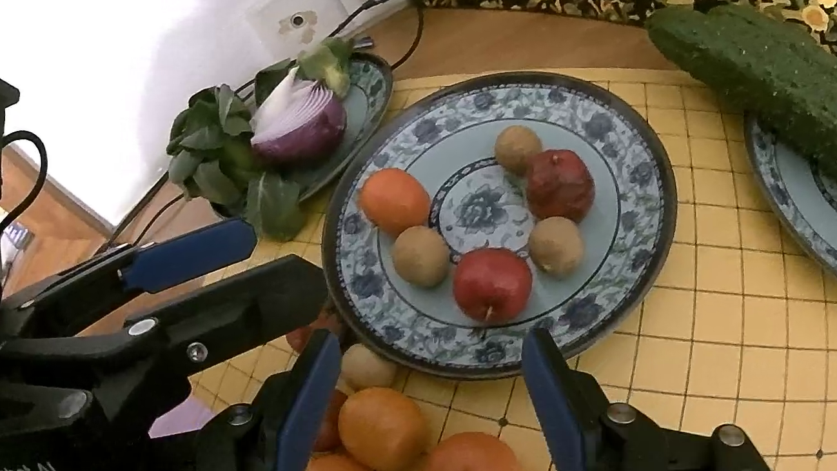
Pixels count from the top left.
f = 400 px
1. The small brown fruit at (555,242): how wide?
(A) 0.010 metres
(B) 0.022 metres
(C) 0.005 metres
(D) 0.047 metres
(B) 0.022 metres
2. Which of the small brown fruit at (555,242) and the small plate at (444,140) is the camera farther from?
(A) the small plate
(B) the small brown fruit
(A) the small plate
